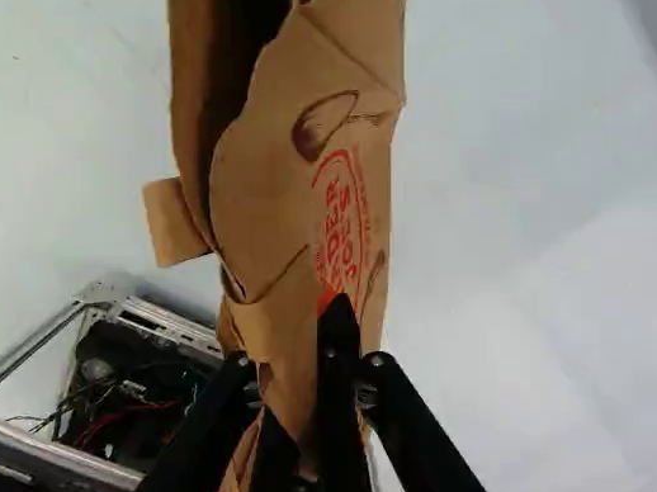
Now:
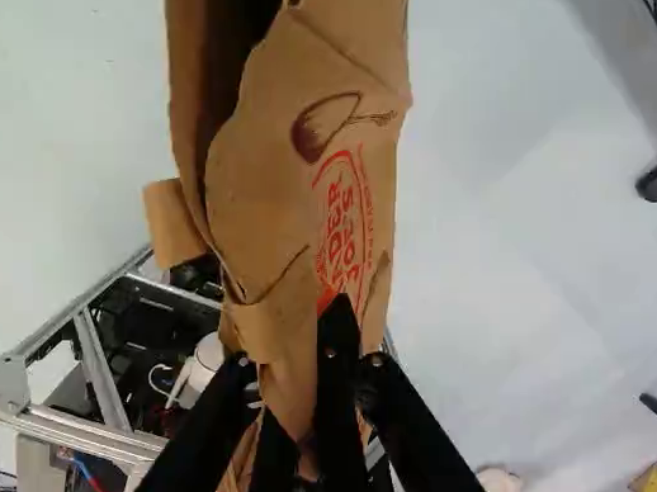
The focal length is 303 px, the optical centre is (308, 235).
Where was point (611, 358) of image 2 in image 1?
[630, 469]
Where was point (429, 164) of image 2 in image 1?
[449, 237]
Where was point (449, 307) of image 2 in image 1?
[453, 409]
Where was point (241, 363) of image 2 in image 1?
on the gripper
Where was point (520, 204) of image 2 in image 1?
[557, 296]
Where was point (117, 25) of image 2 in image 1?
[29, 8]
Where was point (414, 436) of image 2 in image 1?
on the gripper
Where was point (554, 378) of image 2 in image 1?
[564, 490]
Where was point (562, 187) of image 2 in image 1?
[611, 279]
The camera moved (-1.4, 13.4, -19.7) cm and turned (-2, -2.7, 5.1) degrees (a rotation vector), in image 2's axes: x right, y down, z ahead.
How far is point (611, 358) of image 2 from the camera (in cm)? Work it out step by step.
In image 1: (630, 469)
Lens distortion: too large to triangulate
Depth ~ 96.4 cm
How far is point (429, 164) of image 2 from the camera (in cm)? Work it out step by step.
In image 1: (449, 237)
Lens distortion: small
Without the rotation = (449, 237) rotated by (2, 2.7, -5.1) degrees = (466, 213)
Parallax in y = 213 - 164 = 49 px
Pixels from centre = 213 - 235 = -22 px
Depth = (focal length * move down - pixels from centre * move ahead) / parallax = (303 * 13.4 - (-22) * (-19.7)) / 49 = (4060.2 - 433.4) / 49 = 3626.8 / 49 = 74.0 cm
